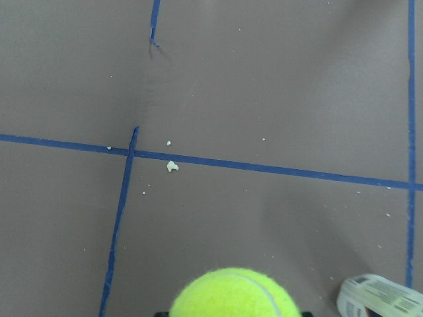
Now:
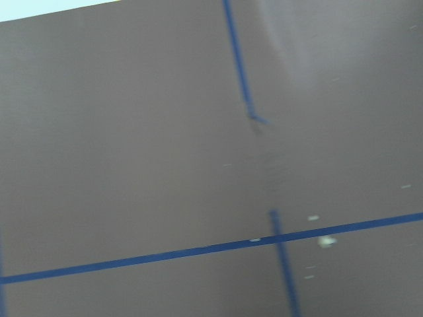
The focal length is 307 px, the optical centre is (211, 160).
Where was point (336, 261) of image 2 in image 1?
[173, 187]
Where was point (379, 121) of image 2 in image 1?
[256, 76]
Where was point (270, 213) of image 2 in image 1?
[130, 128]
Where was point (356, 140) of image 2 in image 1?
[230, 87]
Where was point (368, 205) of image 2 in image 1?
[219, 146]
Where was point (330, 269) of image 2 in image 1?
[164, 192]
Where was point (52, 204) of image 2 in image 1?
out of view
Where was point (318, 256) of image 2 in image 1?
[158, 178]
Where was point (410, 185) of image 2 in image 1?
[263, 139]
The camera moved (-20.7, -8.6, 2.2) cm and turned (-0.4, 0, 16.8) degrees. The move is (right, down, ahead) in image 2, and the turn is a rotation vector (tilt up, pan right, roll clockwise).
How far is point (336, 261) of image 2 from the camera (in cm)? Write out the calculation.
Same point in image 1: (173, 187)
Lens distortion: small
Corrected for the turn = (173, 187) rotated by (0.4, 0, -16.8) degrees = (182, 195)
Parallax in x = 182 - 336 = -154 px
Pixels from centre = 182 - 211 = -29 px
Depth = (focal length * move right - pixels from centre * move ahead) / parallax = (307 * (-20.7) - (-29) * 2.2) / (-154) = (-6354.9 - (-63.8)) / (-154) = -6291.1 / (-154) = 40.9 cm
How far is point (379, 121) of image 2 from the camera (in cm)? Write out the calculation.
Same point in image 1: (256, 76)
Lens distortion: small
Corrected for the turn = (256, 76) rotated by (0.4, 0, -16.8) degrees = (230, 64)
Parallax in x = 230 - 379 = -149 px
Pixels from centre = 230 - 211 = 19 px
Depth = (focal length * move right - pixels from centre * move ahead) / parallax = (307 * (-20.7) - 19 * 2.2) / (-149) = (-6354.9 - 41.8) / (-149) = -6396.7 / (-149) = 42.9 cm
